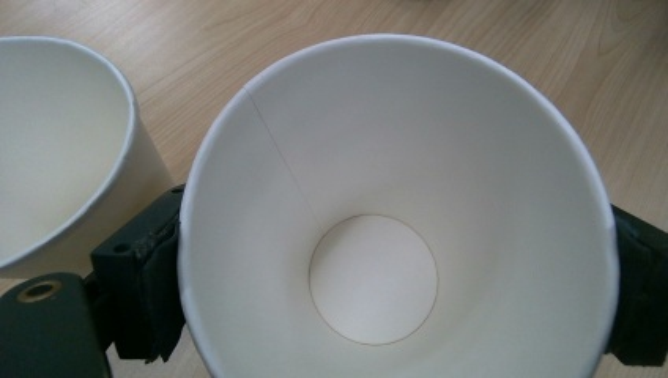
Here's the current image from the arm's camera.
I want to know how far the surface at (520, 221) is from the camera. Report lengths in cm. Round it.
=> It's roughly 8 cm from the lens.
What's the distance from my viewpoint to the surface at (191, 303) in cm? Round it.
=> I'd estimate 6 cm.
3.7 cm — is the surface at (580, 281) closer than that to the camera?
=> no
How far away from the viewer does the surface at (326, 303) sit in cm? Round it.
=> That's 13 cm.
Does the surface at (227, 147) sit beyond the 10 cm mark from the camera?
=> no
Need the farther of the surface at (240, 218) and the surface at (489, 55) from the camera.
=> The surface at (489, 55) sits farther back.
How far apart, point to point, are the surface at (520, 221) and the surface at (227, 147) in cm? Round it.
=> 7 cm or so.
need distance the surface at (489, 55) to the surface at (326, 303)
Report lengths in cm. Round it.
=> Approximately 20 cm.
